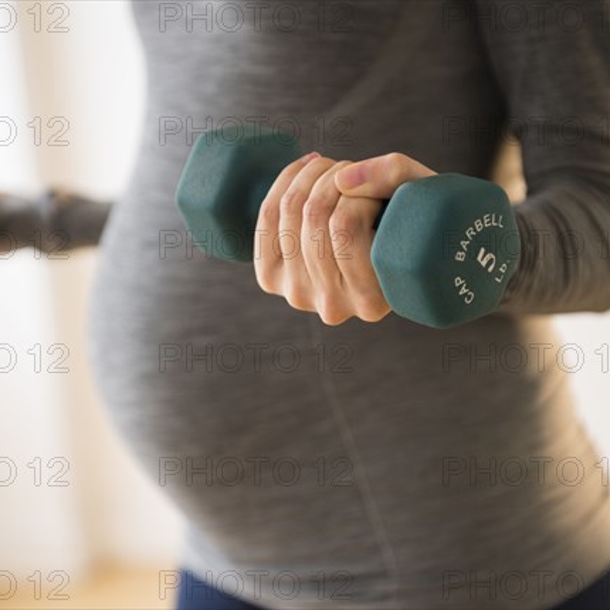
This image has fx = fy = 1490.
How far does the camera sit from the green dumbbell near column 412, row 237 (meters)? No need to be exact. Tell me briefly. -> Around 0.69 m.
